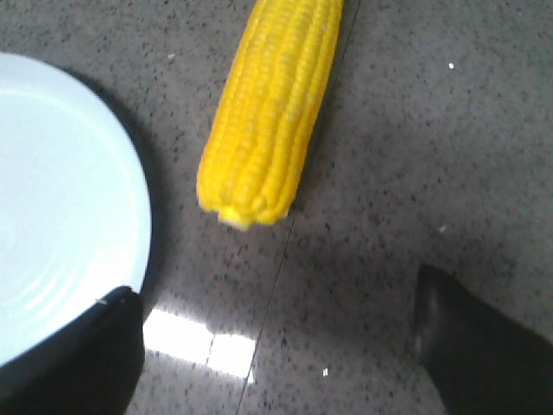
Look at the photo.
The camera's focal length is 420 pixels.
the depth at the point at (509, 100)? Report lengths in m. The point at (509, 100) sits about 0.244 m away.
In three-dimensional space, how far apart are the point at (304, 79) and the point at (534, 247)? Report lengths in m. Roughly 0.154 m.
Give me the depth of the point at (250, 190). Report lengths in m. It's roughly 0.189 m from the lens.
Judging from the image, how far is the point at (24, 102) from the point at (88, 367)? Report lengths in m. approx 0.196 m
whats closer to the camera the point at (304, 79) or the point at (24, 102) Closer: the point at (304, 79)
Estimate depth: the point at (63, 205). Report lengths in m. Looks like 0.231 m.
